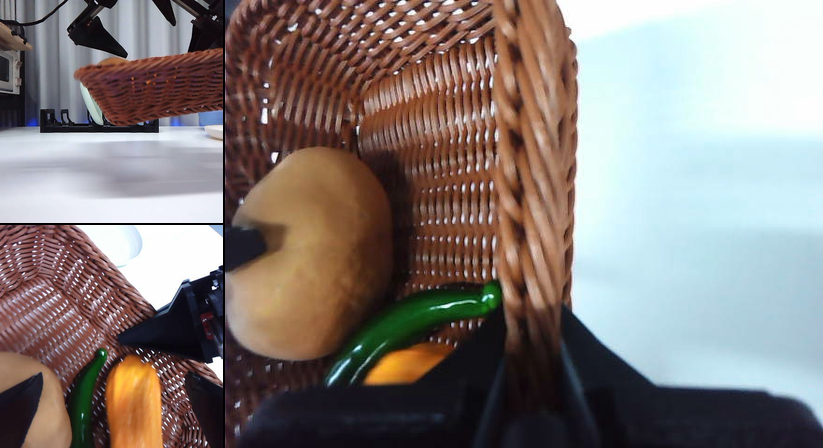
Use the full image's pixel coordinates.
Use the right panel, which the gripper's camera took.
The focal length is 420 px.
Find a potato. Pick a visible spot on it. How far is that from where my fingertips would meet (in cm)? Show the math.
Where the fingertips would meet: at (534, 323), depth ≈ 12.3 cm
Potato: at (309, 252), depth ≈ 17.5 cm
Ahead = object depth - fingertip depth = 17.5 - 12.3 = 5.2 cm
Right of the fingertips ≈ -9.3 cm
Down from the fingertips ≈ -1.7 cm
Straight-line distance = √(ahead² + right² + down²) = √(5.2² + (-9.3)² + (-1.7)²) = 10.8 cm
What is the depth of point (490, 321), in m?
0.107
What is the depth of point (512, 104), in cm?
9.8
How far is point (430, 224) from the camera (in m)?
0.210
